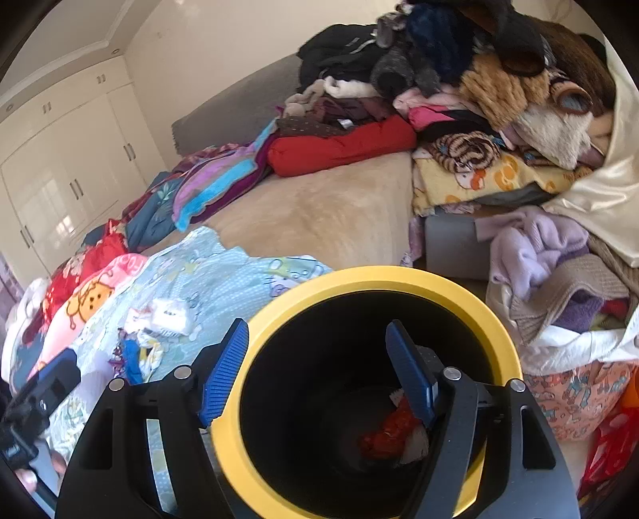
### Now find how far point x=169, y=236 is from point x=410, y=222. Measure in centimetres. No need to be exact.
92 cm

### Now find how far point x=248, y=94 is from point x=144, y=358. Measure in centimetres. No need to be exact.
172 cm

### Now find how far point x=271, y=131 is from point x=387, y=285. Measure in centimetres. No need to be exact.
84 cm

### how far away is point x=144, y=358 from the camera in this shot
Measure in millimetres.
276 mm

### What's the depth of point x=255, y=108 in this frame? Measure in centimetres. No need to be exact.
140 cm

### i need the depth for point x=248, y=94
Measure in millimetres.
1364 mm

